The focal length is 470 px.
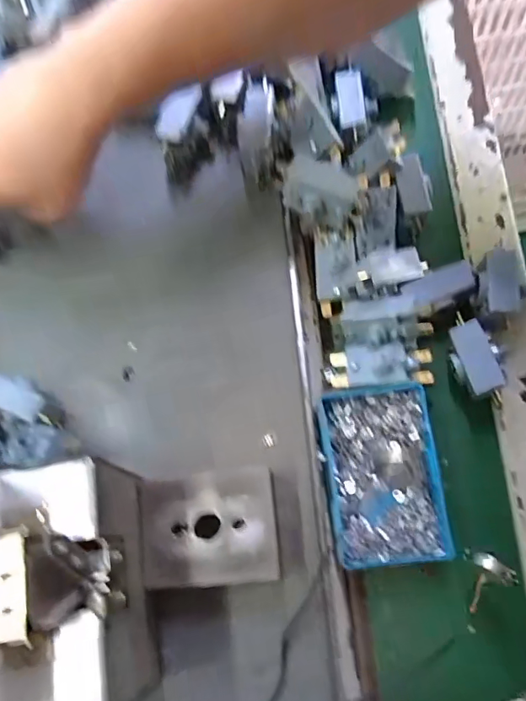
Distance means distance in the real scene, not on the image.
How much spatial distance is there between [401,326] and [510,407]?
94 millimetres

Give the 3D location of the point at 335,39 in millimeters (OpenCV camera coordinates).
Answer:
(41, -171, 331)

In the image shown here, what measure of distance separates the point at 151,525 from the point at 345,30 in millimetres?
310

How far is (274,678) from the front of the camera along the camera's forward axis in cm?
24.5

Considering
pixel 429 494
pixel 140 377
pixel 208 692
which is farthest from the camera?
pixel 140 377

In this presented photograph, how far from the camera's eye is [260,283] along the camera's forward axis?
36.1 centimetres

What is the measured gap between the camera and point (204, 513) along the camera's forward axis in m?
0.27

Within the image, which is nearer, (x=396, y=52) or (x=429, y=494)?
(x=429, y=494)

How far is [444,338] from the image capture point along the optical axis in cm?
34.4

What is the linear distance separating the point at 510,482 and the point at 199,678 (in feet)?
0.78

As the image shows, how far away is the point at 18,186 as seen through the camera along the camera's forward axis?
33.0 cm

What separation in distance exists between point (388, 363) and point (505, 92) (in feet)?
2.31

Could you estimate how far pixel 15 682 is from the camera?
0.605ft

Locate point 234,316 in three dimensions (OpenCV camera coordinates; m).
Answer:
(-0.021, -0.018, 0.356)

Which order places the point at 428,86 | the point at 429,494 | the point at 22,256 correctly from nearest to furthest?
the point at 429,494 < the point at 22,256 < the point at 428,86

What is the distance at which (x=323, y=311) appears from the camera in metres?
0.37

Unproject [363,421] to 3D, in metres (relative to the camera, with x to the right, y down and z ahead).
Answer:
(0.068, 0.052, 0.320)

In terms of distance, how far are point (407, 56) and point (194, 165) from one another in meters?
0.17

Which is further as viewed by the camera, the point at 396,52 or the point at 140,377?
the point at 396,52

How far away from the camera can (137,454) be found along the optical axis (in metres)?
0.31

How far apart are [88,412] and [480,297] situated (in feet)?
0.92

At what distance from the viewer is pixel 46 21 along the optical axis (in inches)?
15.74

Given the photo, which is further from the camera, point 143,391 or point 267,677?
point 143,391
